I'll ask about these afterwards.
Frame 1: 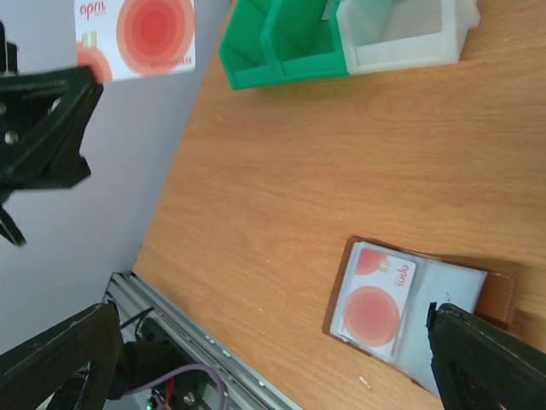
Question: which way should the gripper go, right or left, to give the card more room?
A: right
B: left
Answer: A

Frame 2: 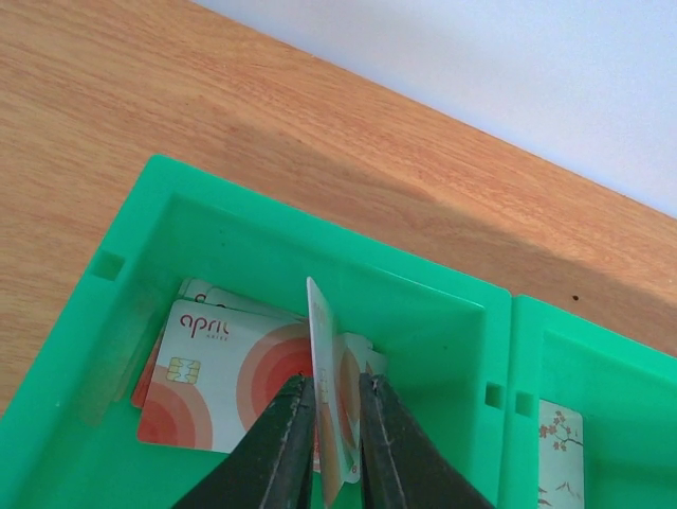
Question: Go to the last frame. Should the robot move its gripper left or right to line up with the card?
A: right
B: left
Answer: B

